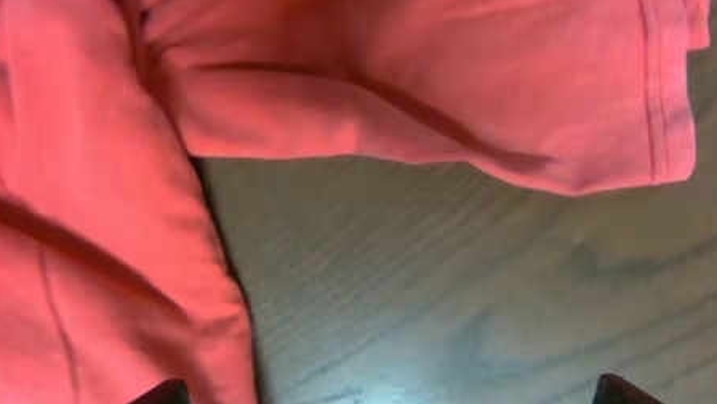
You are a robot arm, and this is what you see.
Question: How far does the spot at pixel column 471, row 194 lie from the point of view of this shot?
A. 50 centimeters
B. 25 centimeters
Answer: B

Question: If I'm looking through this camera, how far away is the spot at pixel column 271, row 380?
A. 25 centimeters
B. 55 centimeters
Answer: A

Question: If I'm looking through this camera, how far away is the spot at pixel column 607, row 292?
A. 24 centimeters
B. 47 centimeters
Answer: A

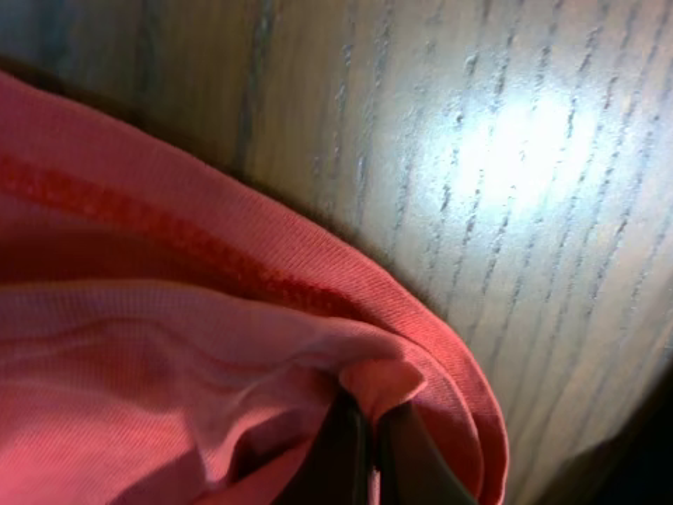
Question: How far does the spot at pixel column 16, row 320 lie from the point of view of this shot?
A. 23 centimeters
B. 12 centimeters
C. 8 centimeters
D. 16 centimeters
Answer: C

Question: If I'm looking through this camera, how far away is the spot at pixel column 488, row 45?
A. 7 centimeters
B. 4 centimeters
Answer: A

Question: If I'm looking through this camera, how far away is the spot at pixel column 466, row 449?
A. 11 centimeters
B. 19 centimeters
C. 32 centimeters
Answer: A

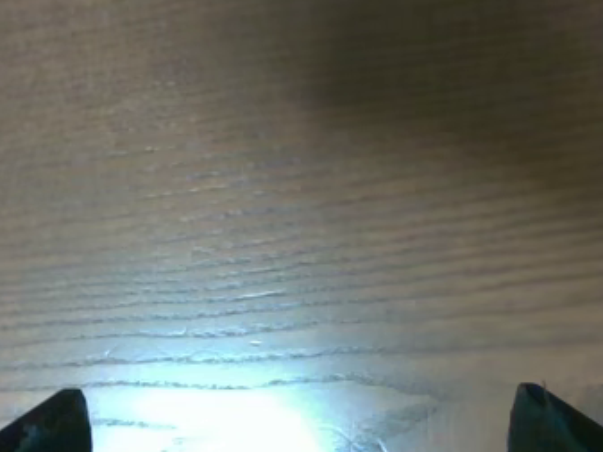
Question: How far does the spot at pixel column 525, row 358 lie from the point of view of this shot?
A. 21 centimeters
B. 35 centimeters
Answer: A

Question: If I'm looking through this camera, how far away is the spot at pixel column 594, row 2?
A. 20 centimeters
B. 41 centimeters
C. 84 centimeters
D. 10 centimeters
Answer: A

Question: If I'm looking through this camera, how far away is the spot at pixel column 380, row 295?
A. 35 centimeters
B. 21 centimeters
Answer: B

